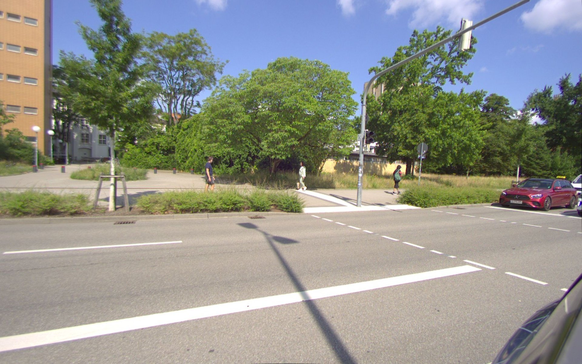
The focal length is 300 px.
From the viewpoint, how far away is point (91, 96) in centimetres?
810

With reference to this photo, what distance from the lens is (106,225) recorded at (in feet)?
25.2

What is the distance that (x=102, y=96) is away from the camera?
850cm

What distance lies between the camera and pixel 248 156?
2825 cm

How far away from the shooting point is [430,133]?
2358cm

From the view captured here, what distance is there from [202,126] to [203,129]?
9.49 feet

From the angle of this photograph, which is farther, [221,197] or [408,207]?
[408,207]

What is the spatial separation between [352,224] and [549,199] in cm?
1136

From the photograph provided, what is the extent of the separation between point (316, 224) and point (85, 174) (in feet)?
52.8

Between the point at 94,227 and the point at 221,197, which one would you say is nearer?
the point at 94,227

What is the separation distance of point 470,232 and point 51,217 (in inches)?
436

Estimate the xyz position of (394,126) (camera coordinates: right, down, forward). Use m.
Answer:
(9.44, -4.40, 26.39)

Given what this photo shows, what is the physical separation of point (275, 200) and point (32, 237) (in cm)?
697

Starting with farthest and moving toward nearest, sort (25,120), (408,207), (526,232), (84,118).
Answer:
(25,120) → (408,207) → (84,118) → (526,232)

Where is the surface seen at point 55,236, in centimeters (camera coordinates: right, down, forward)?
(-493, 118, 640)

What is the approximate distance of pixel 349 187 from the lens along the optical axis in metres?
19.6

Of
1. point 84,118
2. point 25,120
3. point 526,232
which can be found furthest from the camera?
point 25,120

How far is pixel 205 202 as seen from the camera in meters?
9.79

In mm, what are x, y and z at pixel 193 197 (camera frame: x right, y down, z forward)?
(-3074, 581, 9845)

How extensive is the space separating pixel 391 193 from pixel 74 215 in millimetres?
15534

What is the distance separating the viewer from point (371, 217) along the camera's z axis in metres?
10.3

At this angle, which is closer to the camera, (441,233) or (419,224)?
(441,233)

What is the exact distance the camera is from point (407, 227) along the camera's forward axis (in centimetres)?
849
